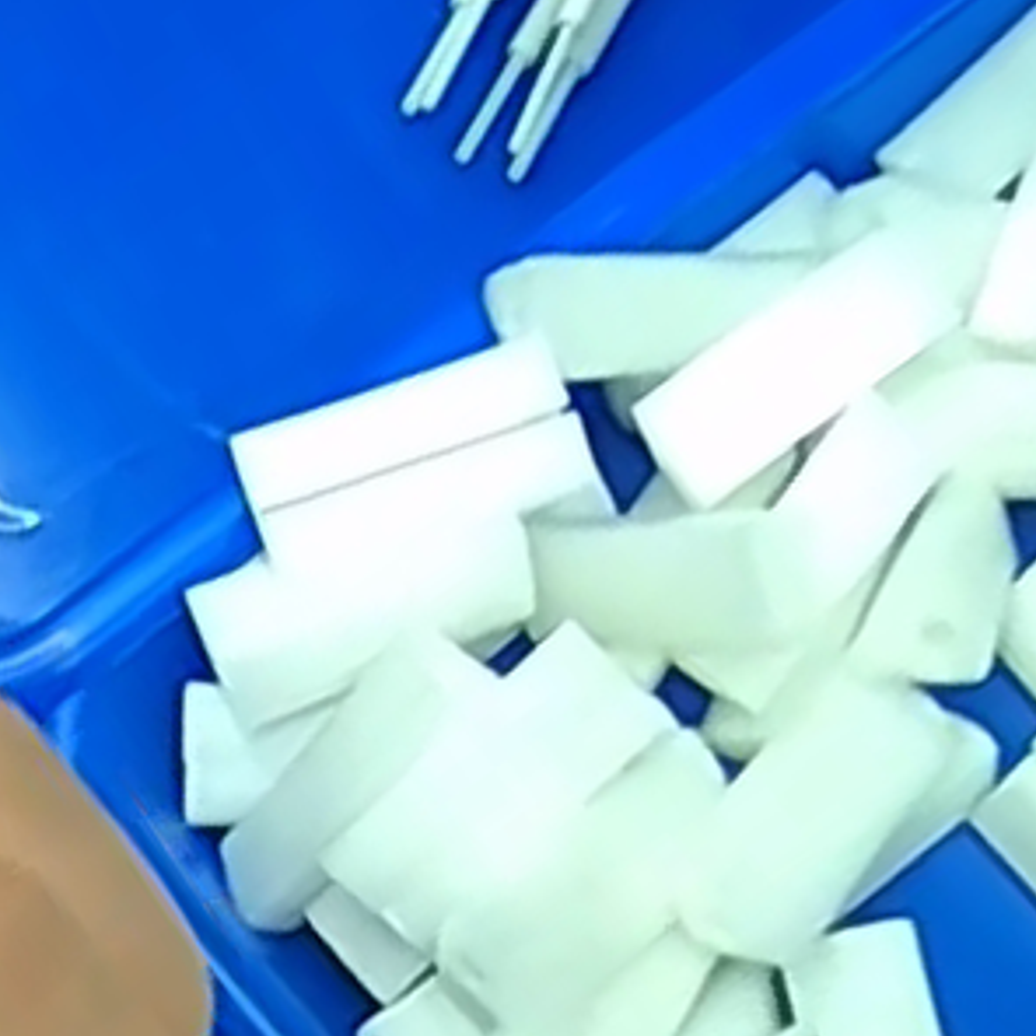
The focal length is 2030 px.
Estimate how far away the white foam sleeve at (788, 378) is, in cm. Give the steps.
Edge pixels: (659, 468), (975, 230)
True span: about 5.6 cm
Apparent span = sqrt((975 - 659)^2 + (468 - 230)^2) = 396 px
Depth = focal length * true span / apparent span = 2030 * 5.6 / 396 = 28.7 cm
